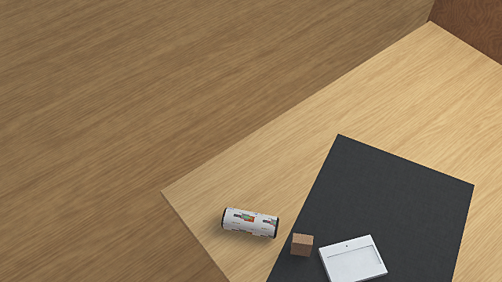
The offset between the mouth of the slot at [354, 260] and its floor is 0.2 inches.
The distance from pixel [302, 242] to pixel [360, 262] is 6.0 inches.
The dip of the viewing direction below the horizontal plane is 54 degrees.
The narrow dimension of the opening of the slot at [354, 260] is 1.9 inches.
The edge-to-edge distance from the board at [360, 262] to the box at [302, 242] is 0.7 inches.
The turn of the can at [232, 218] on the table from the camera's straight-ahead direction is 77 degrees.
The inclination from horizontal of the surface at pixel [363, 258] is 0 degrees.
